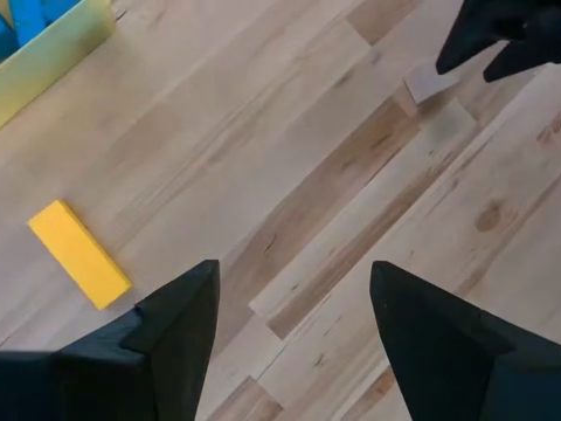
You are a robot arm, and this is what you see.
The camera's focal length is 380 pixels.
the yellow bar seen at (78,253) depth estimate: 29 centimetres.
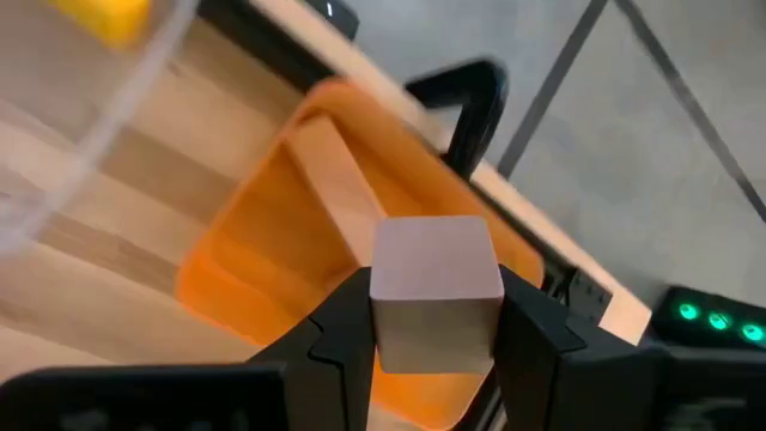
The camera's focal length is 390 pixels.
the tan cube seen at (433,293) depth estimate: 9 centimetres.
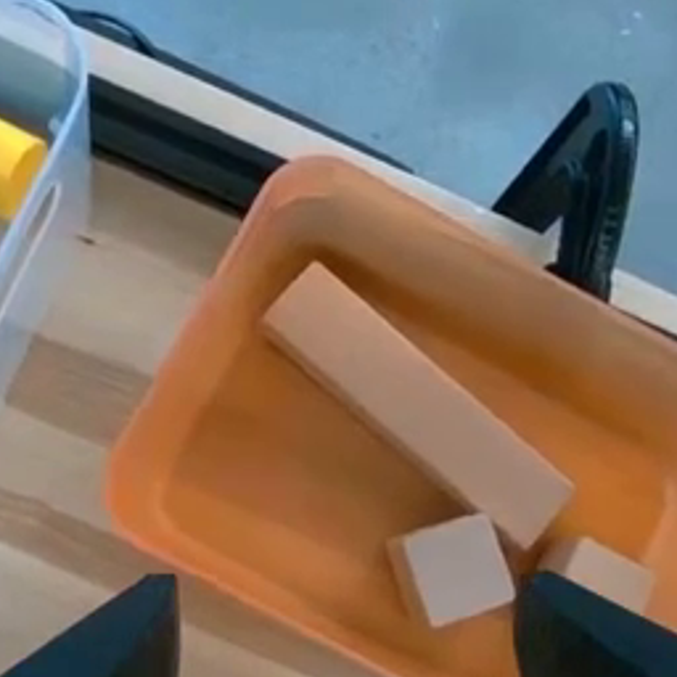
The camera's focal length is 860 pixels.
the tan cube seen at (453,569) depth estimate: 28 centimetres.
